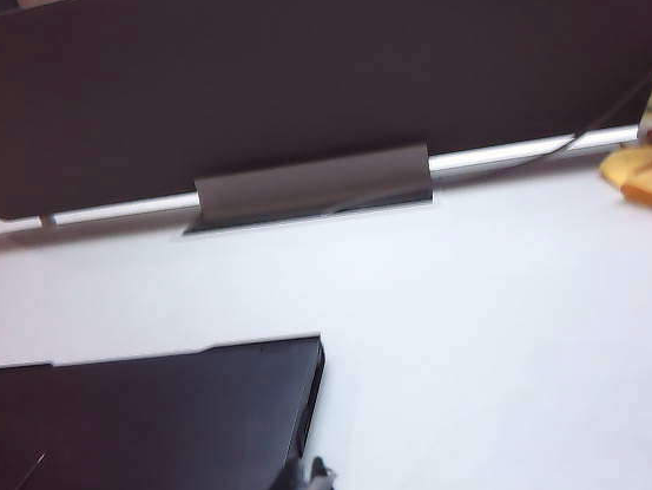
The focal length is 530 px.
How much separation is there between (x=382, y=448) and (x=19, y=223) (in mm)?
968

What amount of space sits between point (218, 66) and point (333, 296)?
16.95 inches

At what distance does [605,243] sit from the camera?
0.524 metres

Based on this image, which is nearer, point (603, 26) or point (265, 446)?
point (265, 446)

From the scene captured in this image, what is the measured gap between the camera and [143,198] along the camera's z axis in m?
0.918

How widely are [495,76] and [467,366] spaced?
496mm

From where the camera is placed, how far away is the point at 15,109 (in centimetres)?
87.1

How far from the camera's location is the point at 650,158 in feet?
2.096

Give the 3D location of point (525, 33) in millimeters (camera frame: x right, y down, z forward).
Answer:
(269, -285, 718)

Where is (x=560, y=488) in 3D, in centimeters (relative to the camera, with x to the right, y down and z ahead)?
(13.1, 13.6, 29.4)

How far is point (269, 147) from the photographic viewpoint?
843 millimetres

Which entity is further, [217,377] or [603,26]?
[603,26]

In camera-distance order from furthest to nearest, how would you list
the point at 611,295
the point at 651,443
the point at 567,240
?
the point at 567,240
the point at 611,295
the point at 651,443

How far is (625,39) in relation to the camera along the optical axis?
27.83 inches

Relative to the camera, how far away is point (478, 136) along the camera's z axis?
0.794 meters

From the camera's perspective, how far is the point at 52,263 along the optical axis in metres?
0.814

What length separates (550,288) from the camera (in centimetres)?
47.4

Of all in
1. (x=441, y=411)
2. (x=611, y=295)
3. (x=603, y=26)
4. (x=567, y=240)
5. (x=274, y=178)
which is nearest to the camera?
(x=441, y=411)

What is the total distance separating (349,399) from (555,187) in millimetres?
434

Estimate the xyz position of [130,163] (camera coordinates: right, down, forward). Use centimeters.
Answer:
(-31.6, -13.2, 89.0)

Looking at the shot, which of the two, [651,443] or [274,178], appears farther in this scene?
[274,178]

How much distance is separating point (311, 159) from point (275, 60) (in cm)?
15.2

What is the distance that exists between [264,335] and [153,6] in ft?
1.718
